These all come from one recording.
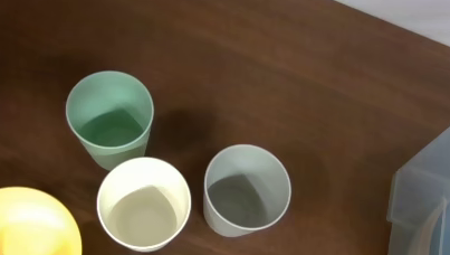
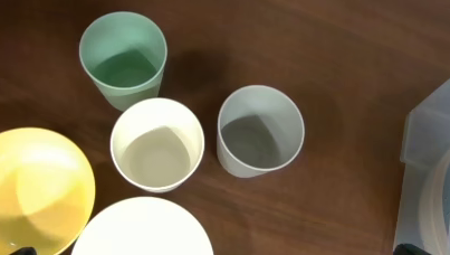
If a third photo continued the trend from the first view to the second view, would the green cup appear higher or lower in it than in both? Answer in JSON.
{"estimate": "higher"}

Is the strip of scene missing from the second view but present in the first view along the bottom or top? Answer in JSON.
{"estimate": "top"}

